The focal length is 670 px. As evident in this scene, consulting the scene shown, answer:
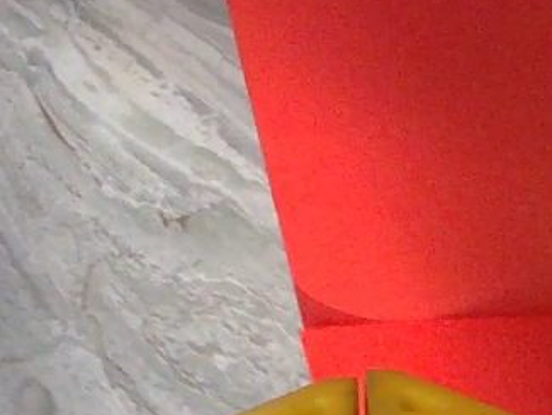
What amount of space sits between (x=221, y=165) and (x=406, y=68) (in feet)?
0.202

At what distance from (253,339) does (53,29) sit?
0.114m

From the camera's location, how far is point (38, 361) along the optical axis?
0.247 m

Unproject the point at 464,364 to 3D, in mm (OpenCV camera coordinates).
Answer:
(38, 31, 131)

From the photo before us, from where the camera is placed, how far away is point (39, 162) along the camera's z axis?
22.6cm

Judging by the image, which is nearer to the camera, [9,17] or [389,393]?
[389,393]

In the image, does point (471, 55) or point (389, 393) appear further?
point (471, 55)

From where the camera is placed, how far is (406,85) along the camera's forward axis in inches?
5.01

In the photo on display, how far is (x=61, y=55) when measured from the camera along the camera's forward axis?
0.209 meters

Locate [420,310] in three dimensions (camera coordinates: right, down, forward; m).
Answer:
(0.030, 0.021, 0.135)

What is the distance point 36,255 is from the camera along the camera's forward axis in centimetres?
23.7

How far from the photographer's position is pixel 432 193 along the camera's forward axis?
0.422 ft

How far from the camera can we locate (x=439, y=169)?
0.126 m

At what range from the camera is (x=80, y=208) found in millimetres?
215

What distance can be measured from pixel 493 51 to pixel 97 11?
123 mm

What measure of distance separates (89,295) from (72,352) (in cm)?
2.5

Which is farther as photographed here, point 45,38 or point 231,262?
point 45,38

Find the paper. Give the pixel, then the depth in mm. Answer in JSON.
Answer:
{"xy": [523, 51], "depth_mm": 112}
